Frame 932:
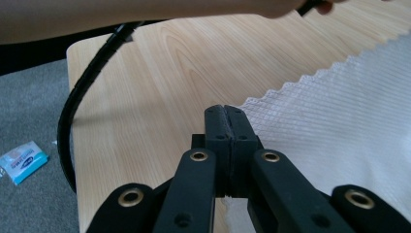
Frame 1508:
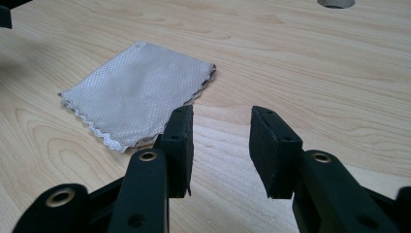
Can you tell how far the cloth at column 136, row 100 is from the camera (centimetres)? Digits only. 22
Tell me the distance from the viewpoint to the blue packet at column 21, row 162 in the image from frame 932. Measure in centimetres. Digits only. 87
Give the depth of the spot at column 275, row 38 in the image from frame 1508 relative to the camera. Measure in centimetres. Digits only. 26
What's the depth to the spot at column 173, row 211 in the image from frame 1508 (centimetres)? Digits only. 14
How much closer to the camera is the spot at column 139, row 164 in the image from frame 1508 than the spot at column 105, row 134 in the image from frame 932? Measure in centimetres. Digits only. 13
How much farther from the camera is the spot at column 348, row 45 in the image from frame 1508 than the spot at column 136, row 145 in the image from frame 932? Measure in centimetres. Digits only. 5
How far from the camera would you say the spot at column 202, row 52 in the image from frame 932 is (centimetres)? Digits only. 28
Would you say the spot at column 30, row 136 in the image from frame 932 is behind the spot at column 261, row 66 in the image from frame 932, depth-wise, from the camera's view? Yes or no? Yes.
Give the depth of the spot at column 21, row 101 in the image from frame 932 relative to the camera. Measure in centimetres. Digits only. 110
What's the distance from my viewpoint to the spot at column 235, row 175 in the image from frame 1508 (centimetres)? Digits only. 16
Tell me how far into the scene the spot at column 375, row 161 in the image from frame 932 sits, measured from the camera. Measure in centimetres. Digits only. 18
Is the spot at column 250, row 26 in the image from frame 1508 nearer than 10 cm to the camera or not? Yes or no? No.
